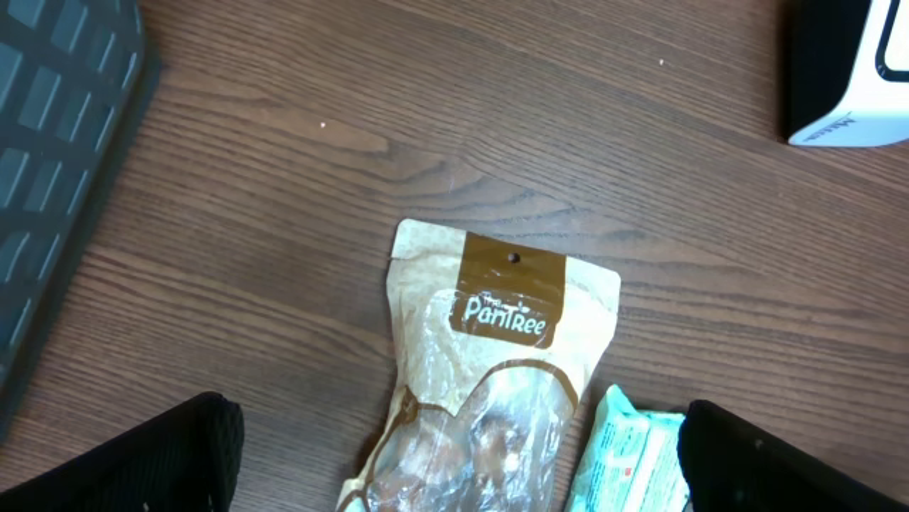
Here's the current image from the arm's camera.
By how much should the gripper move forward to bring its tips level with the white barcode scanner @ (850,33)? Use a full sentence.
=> Ignoring sideways offset, the white barcode scanner @ (850,33) is ahead of the fingertips along the gripper's axis by 23.8 centimeters.
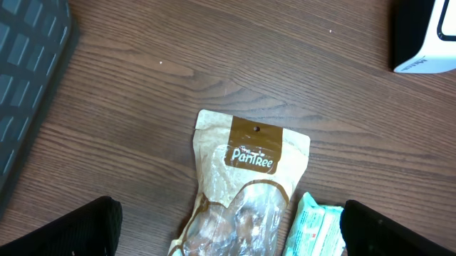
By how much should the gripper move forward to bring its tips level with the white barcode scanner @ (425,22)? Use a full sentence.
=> Ignoring sideways offset, the white barcode scanner @ (425,22) is ahead of the fingertips along the gripper's axis by 23.5 centimeters.
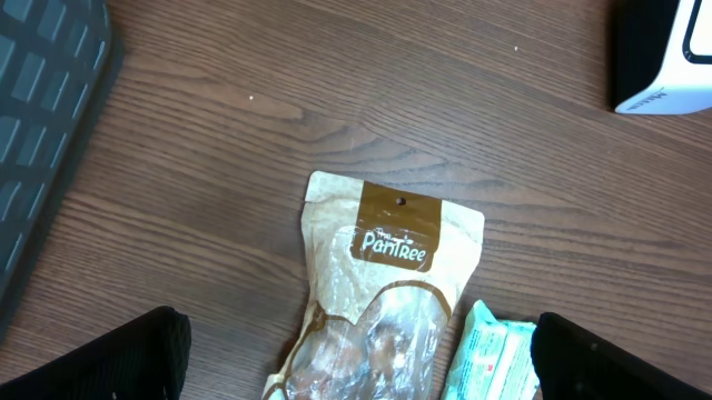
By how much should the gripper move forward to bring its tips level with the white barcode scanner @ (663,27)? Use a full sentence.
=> Ignoring sideways offset, the white barcode scanner @ (663,27) is ahead of the fingertips along the gripper's axis by 23.8 centimeters.
